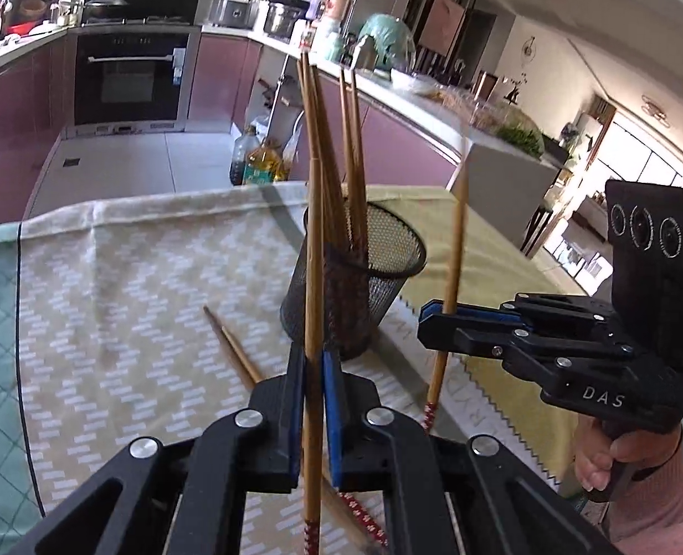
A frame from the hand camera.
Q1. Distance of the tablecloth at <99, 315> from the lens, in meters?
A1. about 0.208 m

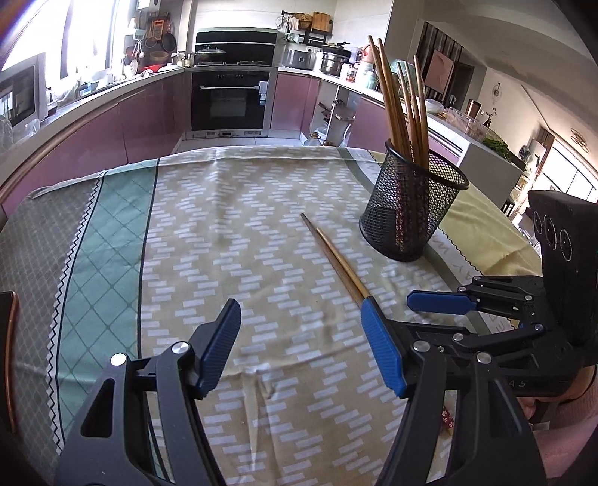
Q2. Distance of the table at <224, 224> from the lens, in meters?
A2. about 0.208 m

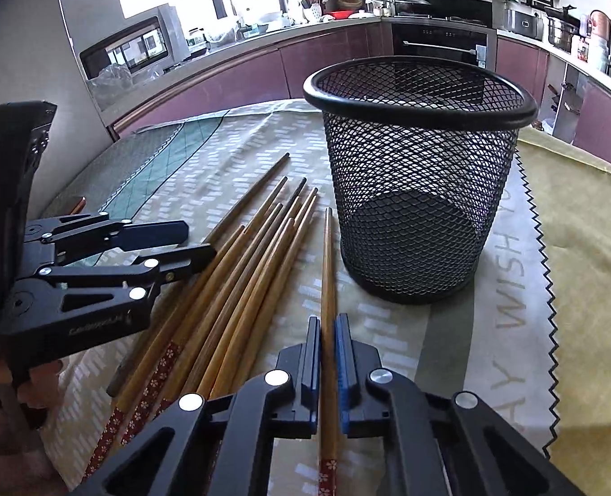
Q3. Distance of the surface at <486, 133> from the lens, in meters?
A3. about 0.060 m

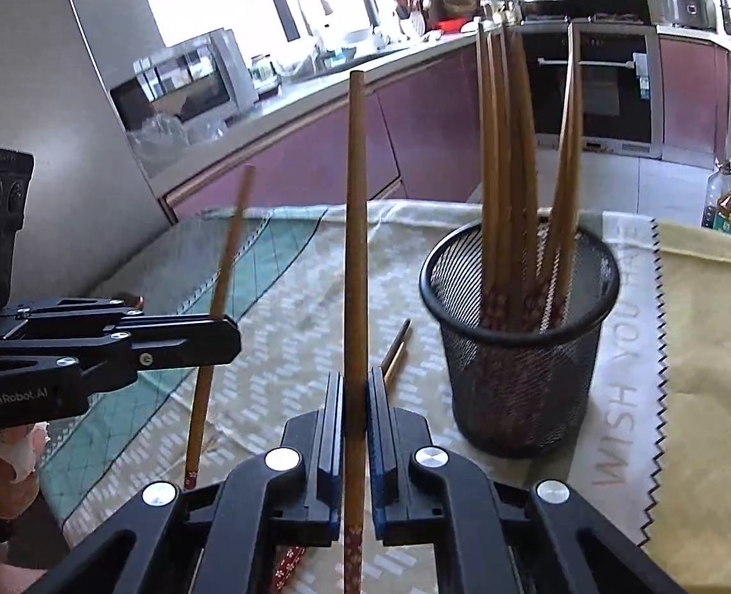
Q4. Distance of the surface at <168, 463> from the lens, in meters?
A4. about 0.241 m

